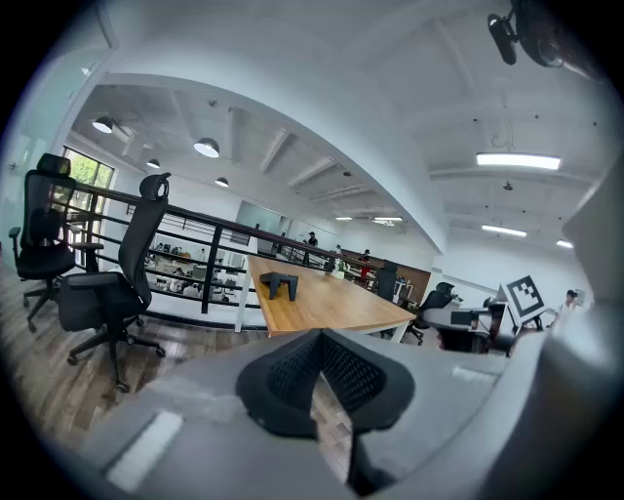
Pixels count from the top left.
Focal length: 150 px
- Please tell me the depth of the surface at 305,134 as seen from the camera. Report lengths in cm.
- approx. 142.2 cm
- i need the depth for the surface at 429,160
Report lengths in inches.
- approx. 92.9 in
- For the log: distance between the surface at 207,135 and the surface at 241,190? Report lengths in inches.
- approx. 97.3 in
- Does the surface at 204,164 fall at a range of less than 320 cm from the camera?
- no
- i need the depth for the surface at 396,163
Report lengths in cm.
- approx. 210.7 cm
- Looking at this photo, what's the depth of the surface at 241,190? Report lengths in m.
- approx. 5.408 m
